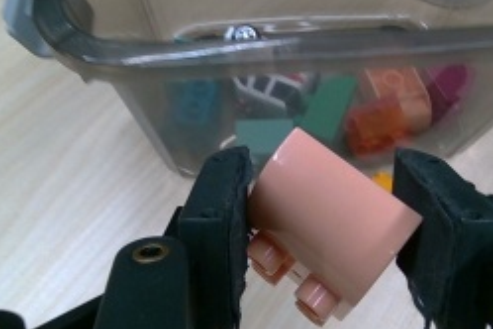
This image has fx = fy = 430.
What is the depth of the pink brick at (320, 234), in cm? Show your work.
True size ~ 3.2 cm
Edges: (255, 185), (377, 276)
Apparent size = sqrt((377 - 255)**2 + (276 - 185)**2) = 152 px
Depth = focal length * true size / apparent size = 430 * 3.2 / 152 = 9.1 cm
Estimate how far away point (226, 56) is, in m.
0.140
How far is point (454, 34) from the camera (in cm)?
14.8
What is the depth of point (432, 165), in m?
0.096
